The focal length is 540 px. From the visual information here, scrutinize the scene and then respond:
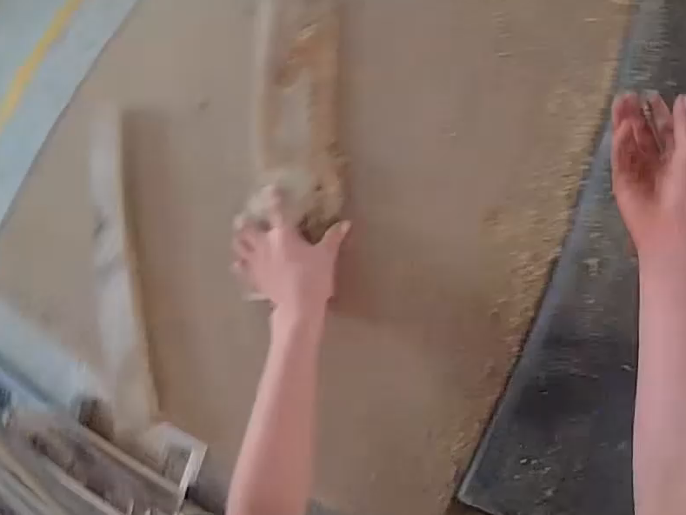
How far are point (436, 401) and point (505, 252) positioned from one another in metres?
0.202

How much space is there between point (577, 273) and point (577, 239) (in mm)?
47

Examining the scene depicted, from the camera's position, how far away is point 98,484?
1045 millimetres

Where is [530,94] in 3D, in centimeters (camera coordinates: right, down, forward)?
(25.5, -22.5, 67.9)

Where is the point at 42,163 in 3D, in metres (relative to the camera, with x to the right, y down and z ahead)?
(-0.485, -0.151, 0.754)

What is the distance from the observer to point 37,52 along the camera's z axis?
1777mm

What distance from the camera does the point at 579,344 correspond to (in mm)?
583

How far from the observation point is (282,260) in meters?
0.607

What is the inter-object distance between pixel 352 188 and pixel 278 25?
283mm

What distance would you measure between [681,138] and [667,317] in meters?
0.158

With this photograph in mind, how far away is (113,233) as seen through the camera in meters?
0.699

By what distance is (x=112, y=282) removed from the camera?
676 mm

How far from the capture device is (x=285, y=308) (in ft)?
1.868

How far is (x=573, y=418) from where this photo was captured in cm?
56.1

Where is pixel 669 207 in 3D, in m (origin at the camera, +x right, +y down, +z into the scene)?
(0.270, -0.043, 0.384)

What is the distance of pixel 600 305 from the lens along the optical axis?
0.589 m
